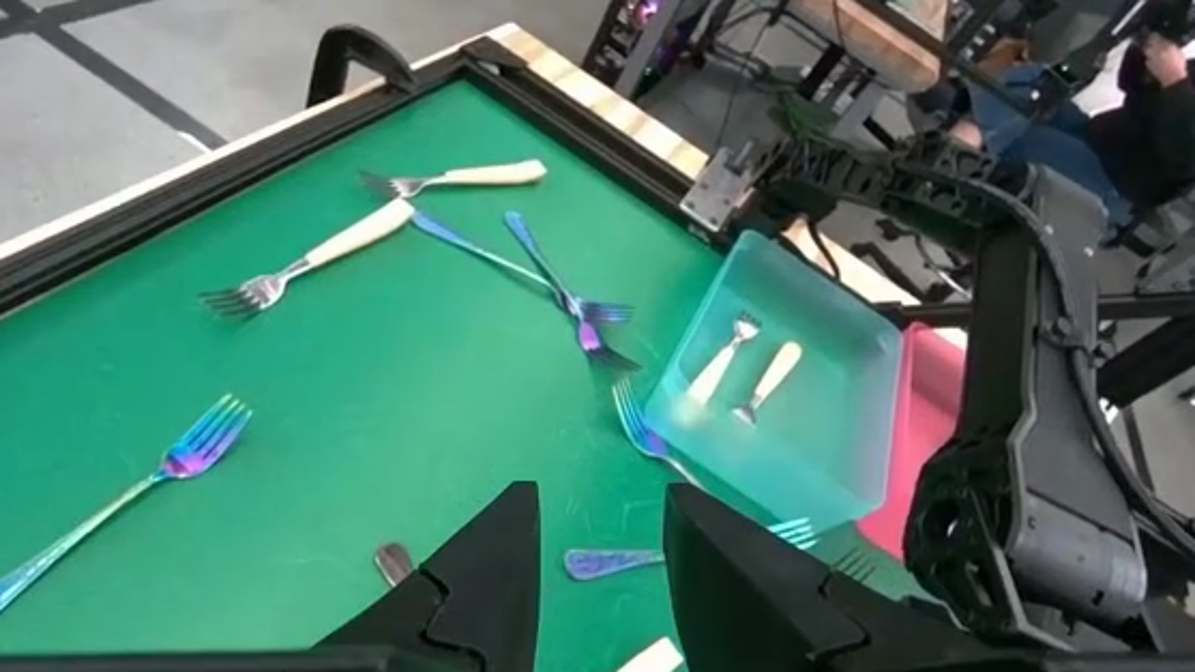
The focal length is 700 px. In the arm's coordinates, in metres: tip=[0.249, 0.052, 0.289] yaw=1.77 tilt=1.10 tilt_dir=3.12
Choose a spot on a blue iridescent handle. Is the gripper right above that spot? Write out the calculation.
Blue iridescent handle: pixel (591, 565)
Where the gripper would land: below the image
Gap right in the image: about 0.147 m
Gap up in the image: about 0.150 m
Image right, in the arm's axes = (cos(yaw), sin(yaw)) = (cos(1.77), sin(1.77)) = (-0.198, 0.980)
Image up, in the arm's axes = (-sin(yaw), cos(yaw)) = (-0.980, -0.198)
Move = gap right * image right + gap up * image up = 0.147 * (-0.198, 0.980) + 0.150 * (-0.980, -0.198) = (-0.176, 0.114) m
New position = tip + move = (0.249, 0.052) + (-0.176, 0.114) = (0.073, 0.166) m
Distance to move = sqrt((-0.176)^2 + 0.114^2) = 0.210 m
Lined up (within 0.02 m)? 0.210 >= 0.02, so no
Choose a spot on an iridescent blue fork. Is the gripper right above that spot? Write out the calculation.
Iridescent blue fork: pixel (192, 458)
Where the gripper would land: below the image
Gap right in the image: about -0.103 m
Gap up in the image: about 0.169 m
Image right, in the arm's axes = (cos(yaw), sin(yaw)) = (cos(1.77), sin(1.77)) = (-0.198, 0.980)
Image up, in the arm's axes = (-sin(yaw), cos(yaw)) = (-0.980, -0.198)
Move = gap right * image right + gap up * image up = -0.103 * (-0.198, 0.980) + 0.169 * (-0.980, -0.198) = (-0.145, -0.134) m
New position = tip + move = (0.249, 0.052) + (-0.145, -0.134) = (0.104, -0.082) m
Distance to move = sqrt((-0.145)^2 + (-0.134)^2) = 0.197 m
Lined up (within 0.02 m)? 0.197 >= 0.02, so no
